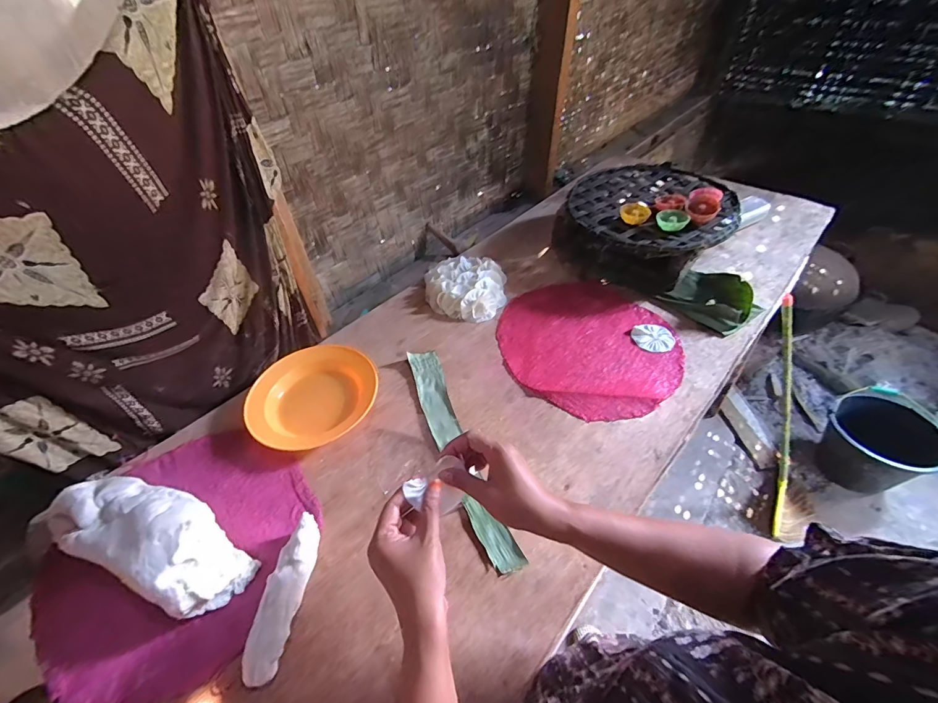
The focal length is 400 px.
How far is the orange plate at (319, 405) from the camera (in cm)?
71.1
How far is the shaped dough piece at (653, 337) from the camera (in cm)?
79.5
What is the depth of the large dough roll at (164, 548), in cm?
52.0
